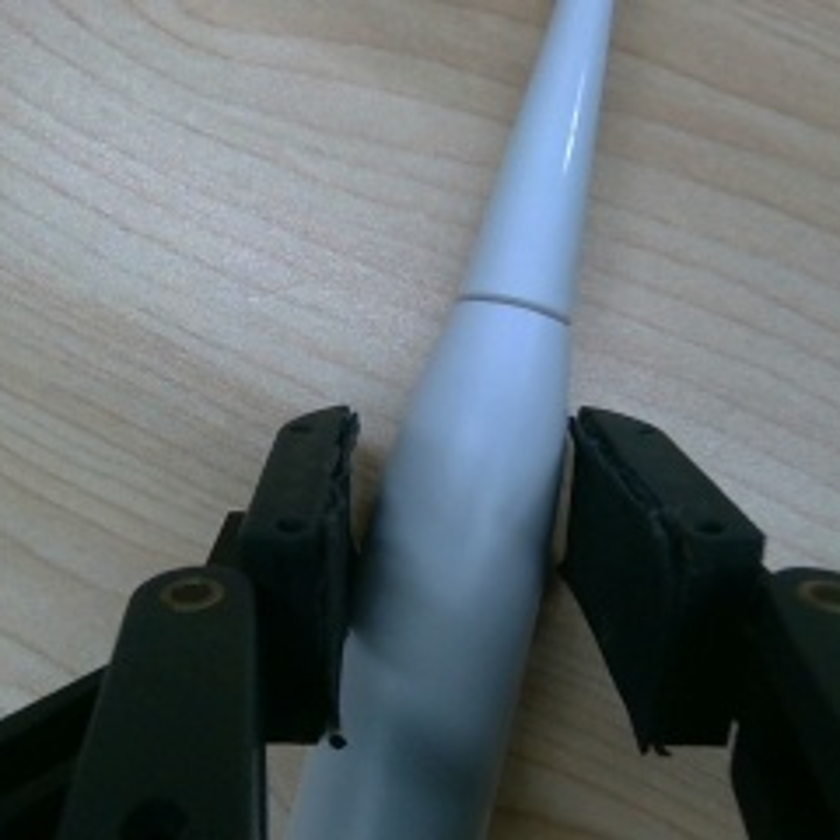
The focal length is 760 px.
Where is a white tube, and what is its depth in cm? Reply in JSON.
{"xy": [456, 544], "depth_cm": 8.3}
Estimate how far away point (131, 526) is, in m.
0.12
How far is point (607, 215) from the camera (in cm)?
11.6
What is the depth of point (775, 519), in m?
0.11
